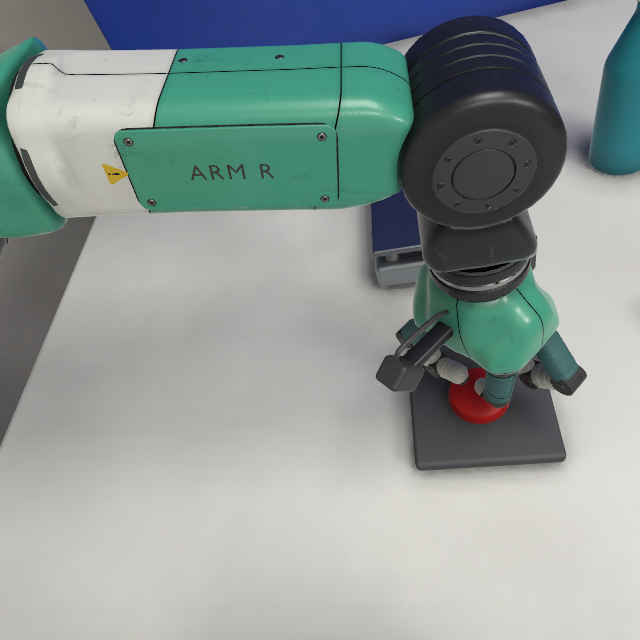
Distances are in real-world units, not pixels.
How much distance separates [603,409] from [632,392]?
30 millimetres

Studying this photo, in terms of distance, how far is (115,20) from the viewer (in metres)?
0.895

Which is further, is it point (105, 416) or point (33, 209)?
point (105, 416)

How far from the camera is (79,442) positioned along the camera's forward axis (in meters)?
0.570

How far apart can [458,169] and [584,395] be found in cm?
32.0

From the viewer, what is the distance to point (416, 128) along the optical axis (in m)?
0.219

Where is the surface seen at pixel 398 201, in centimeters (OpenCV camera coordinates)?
(8.5, -12.9, 57.7)

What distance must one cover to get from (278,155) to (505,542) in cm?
34.3

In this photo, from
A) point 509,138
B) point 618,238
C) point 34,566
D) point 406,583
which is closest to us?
point 509,138

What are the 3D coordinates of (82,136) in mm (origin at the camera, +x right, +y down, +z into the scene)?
(-101, -78, 226)

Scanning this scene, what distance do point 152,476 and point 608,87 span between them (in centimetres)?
60.1

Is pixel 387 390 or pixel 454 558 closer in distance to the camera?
pixel 454 558

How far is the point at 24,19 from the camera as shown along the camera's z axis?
147.8 centimetres

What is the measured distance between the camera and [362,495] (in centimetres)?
45.9

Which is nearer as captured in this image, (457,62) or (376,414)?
(457,62)

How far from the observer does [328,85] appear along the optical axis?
22.2 centimetres

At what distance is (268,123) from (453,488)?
34.2cm

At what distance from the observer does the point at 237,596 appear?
0.436 metres

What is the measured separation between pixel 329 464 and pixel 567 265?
31.7 cm

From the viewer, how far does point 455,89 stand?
0.693ft

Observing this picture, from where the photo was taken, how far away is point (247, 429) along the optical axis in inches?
20.75

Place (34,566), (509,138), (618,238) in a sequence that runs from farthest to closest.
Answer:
1. (618,238)
2. (34,566)
3. (509,138)

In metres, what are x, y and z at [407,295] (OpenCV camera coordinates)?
(0.095, -0.027, 0.576)
